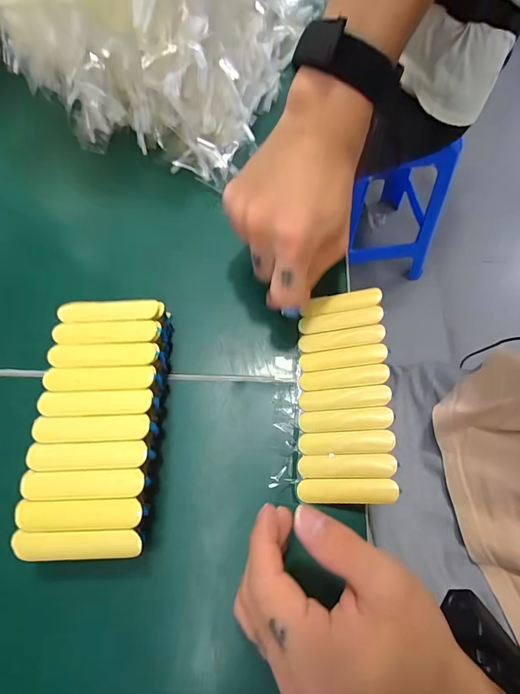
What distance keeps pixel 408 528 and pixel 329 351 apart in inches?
10.82

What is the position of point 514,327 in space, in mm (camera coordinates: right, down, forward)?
(886, -63, 1233)

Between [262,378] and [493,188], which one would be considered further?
[493,188]

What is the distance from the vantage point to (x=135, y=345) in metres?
0.24

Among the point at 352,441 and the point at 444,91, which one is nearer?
the point at 352,441

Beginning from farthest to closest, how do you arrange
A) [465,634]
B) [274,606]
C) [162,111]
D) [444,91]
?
1. [444,91]
2. [162,111]
3. [465,634]
4. [274,606]

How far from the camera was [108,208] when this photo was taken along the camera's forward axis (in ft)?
1.21

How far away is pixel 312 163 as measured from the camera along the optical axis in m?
0.23

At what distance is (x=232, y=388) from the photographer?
26.1 centimetres

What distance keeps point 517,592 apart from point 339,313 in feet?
1.13

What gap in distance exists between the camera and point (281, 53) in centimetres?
43.1

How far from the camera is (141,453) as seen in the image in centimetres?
20.7

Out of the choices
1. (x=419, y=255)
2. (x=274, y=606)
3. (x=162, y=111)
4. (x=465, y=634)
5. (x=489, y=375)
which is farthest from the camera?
(x=419, y=255)

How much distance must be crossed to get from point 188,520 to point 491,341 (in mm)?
1330

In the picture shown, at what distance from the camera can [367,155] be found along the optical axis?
0.77 metres

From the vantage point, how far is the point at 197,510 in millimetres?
226

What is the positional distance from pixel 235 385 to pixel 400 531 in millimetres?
292

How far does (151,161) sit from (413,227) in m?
1.13

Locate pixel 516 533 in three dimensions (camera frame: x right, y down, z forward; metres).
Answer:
(0.263, 0.191, 0.337)

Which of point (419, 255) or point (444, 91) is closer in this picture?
point (444, 91)

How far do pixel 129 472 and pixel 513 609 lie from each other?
0.40 metres

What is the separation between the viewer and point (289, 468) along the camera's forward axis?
0.23m

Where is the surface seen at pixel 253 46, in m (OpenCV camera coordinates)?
(-0.003, -0.276, 0.388)
